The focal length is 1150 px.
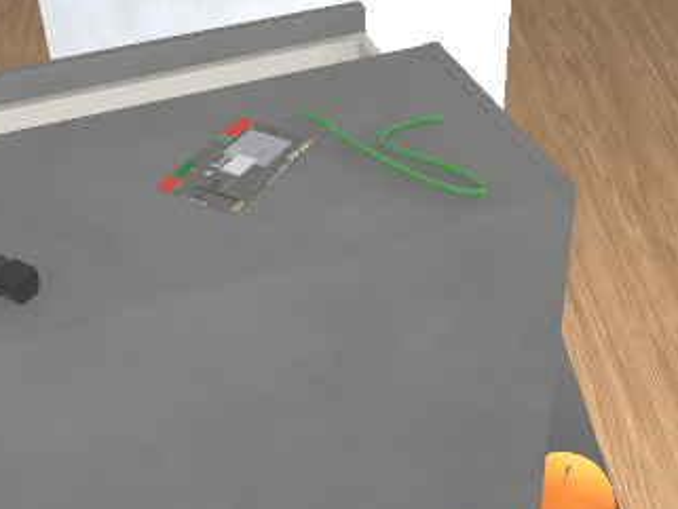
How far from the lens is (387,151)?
68.8cm

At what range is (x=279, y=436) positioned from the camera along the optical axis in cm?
67.8

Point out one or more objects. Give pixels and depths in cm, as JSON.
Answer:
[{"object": "plug", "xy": [3, 277], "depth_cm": 58.0}, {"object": "card", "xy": [237, 165], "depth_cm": 67.8}]

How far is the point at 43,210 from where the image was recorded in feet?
2.136

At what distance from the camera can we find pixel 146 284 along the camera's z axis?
0.598 m

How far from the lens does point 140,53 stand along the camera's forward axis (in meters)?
0.821

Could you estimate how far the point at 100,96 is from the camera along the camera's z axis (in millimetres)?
821

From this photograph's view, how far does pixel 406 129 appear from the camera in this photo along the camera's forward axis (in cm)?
70.5

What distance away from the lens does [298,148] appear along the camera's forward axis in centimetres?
69.1
